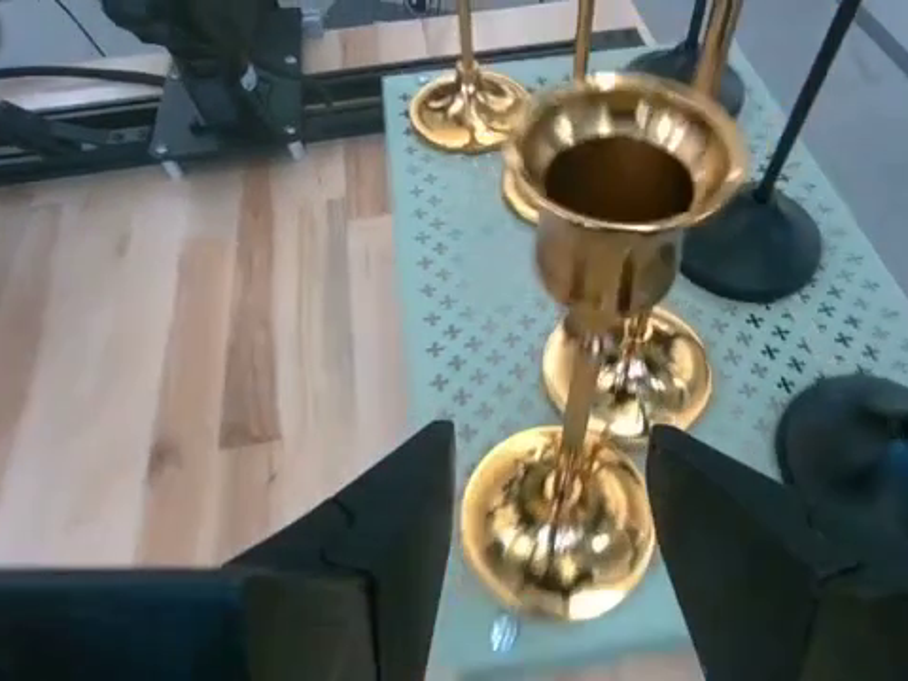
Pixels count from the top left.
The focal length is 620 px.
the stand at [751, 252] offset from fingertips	10 cm to the right / 0 cm up / 16 cm forward
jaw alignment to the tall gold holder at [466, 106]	3 cm to the left / 6 cm up
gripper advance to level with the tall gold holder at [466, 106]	25 cm
